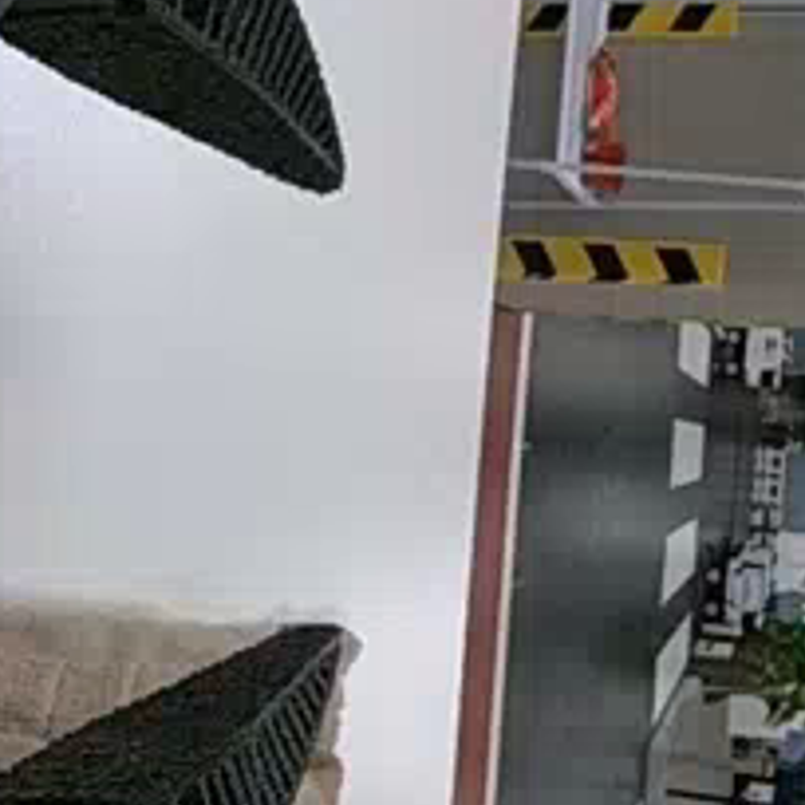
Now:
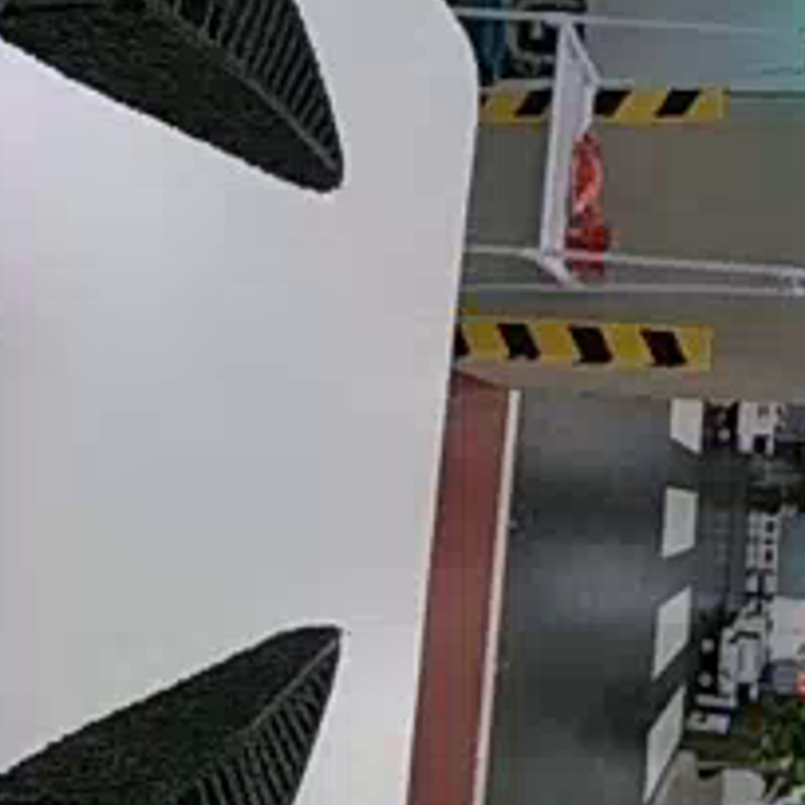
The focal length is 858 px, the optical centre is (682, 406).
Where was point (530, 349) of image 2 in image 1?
[546, 267]
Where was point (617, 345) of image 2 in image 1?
[632, 263]
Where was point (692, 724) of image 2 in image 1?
[698, 651]
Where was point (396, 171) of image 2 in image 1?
[454, 28]
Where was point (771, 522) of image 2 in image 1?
[777, 457]
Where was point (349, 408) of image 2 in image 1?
[417, 246]
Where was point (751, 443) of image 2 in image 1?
[759, 378]
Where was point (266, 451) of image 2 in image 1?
[353, 270]
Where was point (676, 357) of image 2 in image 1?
[691, 274]
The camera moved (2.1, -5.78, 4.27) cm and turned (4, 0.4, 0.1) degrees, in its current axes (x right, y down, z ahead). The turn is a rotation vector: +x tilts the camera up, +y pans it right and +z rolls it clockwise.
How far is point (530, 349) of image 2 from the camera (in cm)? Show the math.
Match in image 1: (546, 267)
Lens distortion: small
Corrected for the turn = (546, 267) rotated by (-4, -0.4, -0.1) degrees = (541, 328)
Parallax in y = 328 - 349 = -21 px
Pixels from centre = 328 - 406 = -78 px
Depth = (focal length * move down - pixels from centre * move ahead) / parallax = (858 * (-5.78) - (-78) * 4.27) / (-21) = (-4959.24 - (-333.06)) / (-21) = -4626.18 / (-21) = 220.3 cm
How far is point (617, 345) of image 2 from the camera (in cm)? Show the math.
Match in image 1: (632, 263)
Lens distortion: small
Corrected for the turn = (632, 263) rotated by (-4, -0.4, -0.1) degrees = (626, 324)
Parallax in y = 324 - 345 = -21 px
Pixels from centre = 324 - 406 = -82 px
Depth = (focal length * move down - pixels from centre * move ahead) / parallax = (858 * (-5.78) - (-82) * 4.27) / (-21) = (-4959.24 - (-350.14)) / (-21) = -4609.1 / (-21) = 219.5 cm
